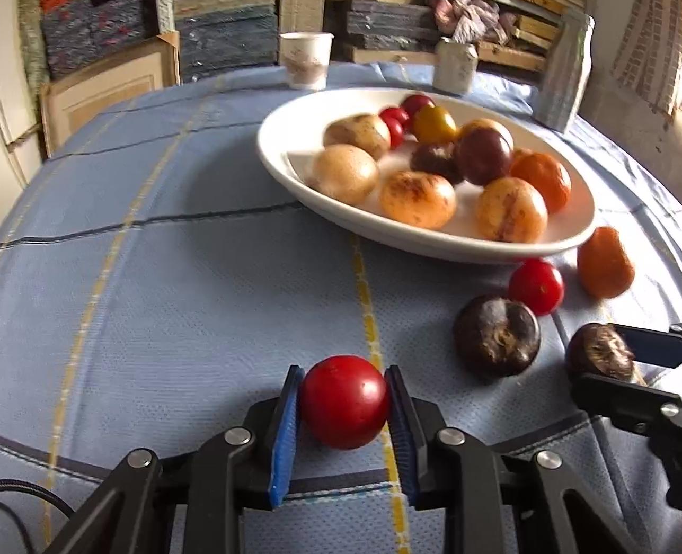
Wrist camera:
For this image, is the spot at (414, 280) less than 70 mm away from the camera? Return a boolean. False
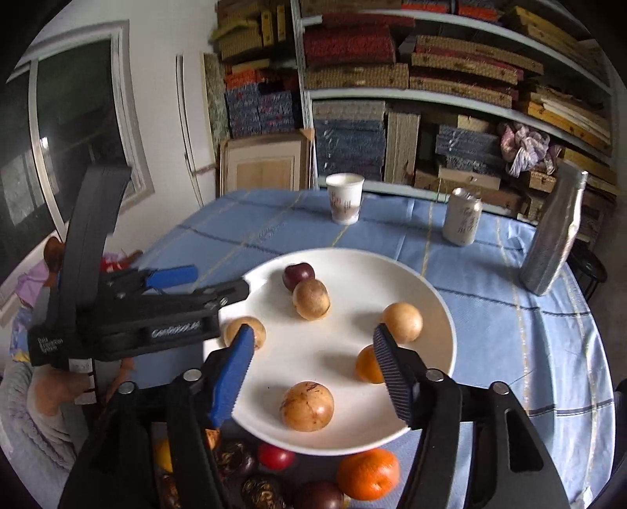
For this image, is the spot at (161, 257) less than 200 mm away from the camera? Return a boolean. False
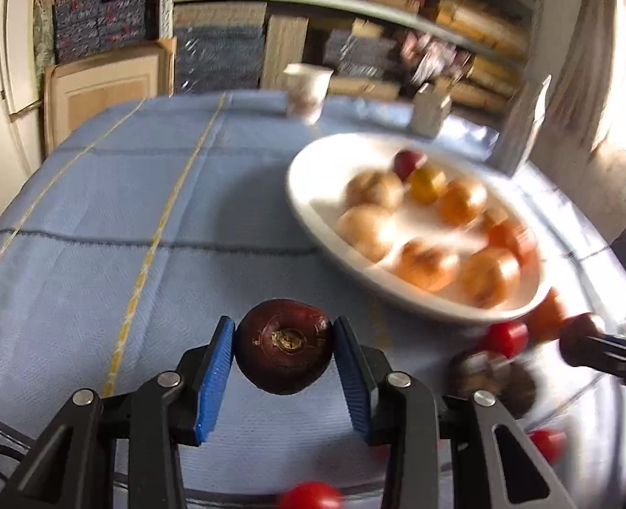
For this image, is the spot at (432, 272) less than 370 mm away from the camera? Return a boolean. True
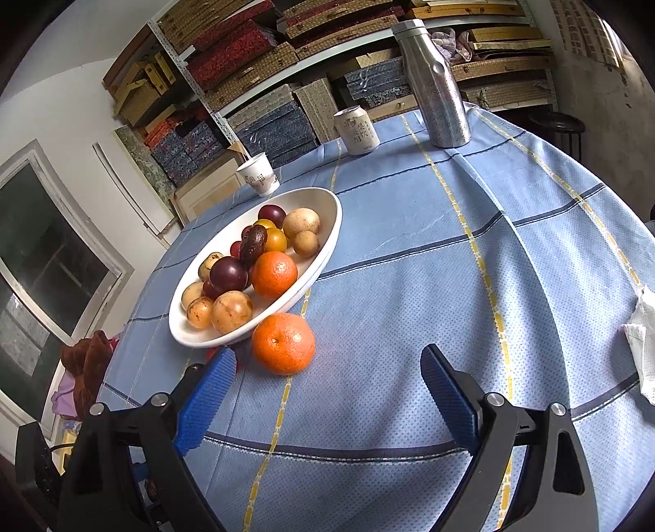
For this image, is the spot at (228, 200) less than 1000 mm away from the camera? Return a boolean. True
